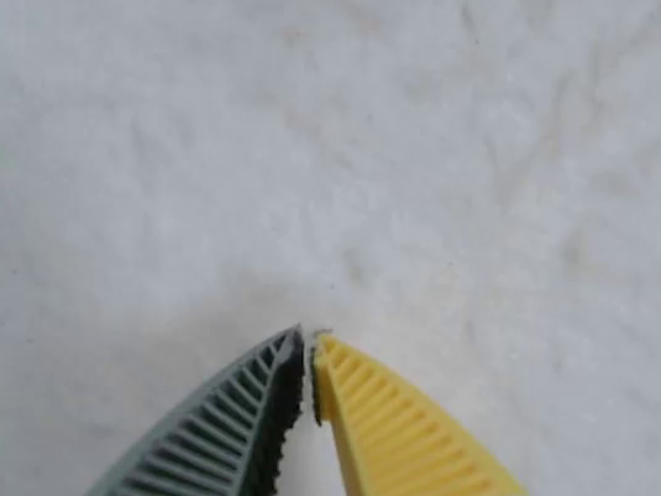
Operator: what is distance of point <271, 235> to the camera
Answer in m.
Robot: It's 0.151 m away.
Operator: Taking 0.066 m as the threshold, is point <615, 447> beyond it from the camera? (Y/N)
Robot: Y
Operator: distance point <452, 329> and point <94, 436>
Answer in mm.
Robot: 96 mm or so.
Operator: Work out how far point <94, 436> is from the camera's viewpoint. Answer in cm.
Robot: Roughly 14.4 cm.
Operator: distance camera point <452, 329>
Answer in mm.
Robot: About 142 mm.
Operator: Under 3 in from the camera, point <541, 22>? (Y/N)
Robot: N
